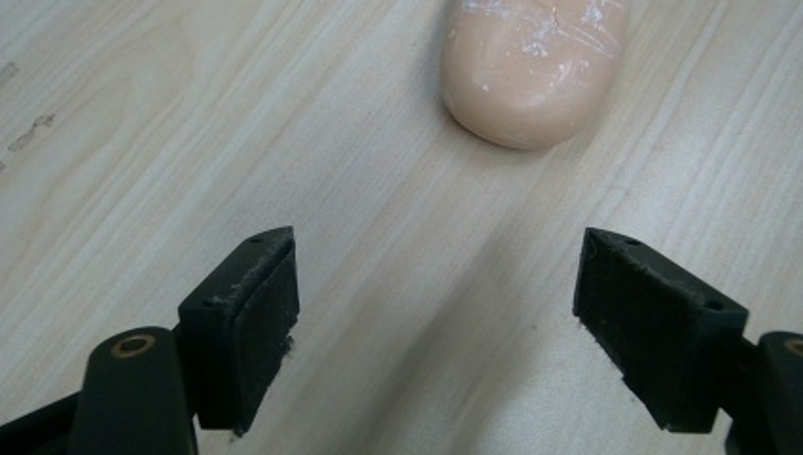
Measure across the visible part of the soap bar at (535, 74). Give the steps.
Actual size ≈ 5.4 cm
Edge pixels: (440, 74), (612, 74)
Size in the image = 612 - 440 = 172 px
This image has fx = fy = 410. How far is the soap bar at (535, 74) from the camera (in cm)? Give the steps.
Distance = focal length · actual size / size in the image = 410 · 5.4 / 172 = 12.9 cm
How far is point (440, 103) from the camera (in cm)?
15.1
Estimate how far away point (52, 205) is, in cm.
14.3
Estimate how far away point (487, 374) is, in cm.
13.1
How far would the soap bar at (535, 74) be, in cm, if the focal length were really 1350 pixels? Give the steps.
Distance = focal length · actual size / size in the image = 1350 · 5.4 / 172 = 42.4 cm
